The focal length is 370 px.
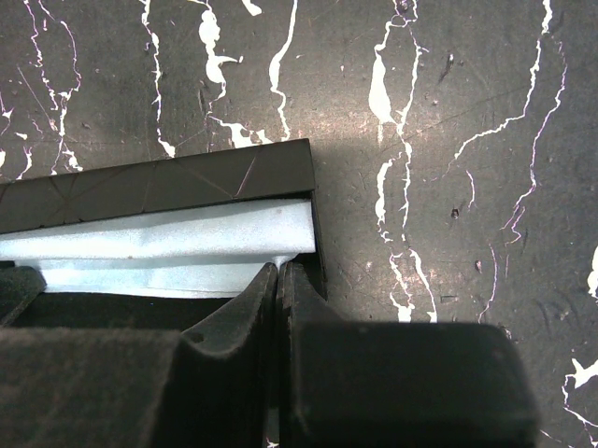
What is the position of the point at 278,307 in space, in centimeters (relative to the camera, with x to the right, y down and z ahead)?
(-0.6, 2.5, 11.5)

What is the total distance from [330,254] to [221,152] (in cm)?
6.4

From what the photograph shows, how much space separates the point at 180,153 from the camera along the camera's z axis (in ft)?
0.52

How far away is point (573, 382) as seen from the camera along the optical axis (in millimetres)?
168

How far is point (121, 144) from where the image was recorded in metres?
0.16

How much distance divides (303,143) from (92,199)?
0.257 ft

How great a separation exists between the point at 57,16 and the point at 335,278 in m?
0.16

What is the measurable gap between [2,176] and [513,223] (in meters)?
0.23

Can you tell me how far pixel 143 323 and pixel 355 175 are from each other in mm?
111

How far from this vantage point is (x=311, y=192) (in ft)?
0.42

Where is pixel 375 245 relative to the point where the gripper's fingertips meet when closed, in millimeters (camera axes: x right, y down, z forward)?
(41, -9, 13)

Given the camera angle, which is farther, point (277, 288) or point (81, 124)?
point (81, 124)

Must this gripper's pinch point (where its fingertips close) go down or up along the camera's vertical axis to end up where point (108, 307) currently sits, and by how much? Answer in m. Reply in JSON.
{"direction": "down", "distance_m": 0.018}

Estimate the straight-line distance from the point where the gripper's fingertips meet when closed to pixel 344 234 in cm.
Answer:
3.3

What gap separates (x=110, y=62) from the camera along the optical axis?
0.504 ft

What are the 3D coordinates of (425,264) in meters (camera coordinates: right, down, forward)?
(0.056, 0.016, 0.163)

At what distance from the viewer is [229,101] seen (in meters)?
0.15

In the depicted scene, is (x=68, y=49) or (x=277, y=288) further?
(x=68, y=49)

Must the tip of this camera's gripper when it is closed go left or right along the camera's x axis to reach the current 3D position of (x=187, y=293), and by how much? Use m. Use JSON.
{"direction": "left", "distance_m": 0.040}

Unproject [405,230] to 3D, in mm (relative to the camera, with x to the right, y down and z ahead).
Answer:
(46, 1, 161)

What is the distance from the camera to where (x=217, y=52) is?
5.97 inches

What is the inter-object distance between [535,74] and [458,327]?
0.517 feet

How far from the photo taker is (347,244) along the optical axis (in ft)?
0.53

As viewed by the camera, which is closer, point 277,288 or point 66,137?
point 277,288

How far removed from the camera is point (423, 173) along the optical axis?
156 millimetres
